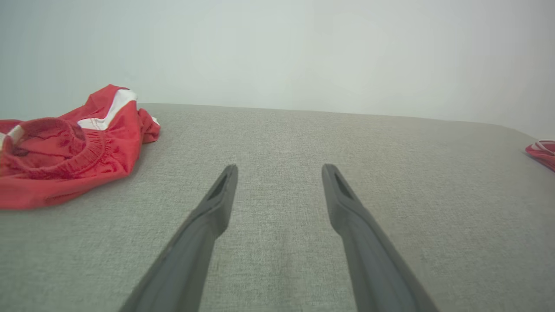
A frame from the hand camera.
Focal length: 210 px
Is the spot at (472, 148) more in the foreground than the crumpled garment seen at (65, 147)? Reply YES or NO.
NO
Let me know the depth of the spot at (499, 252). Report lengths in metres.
0.190 m
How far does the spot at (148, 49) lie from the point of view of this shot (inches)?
19.8 in
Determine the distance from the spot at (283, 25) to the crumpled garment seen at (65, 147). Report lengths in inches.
19.1 in
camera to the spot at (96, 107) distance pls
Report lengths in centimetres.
27.0 cm
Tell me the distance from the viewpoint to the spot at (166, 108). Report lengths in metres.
0.393 m
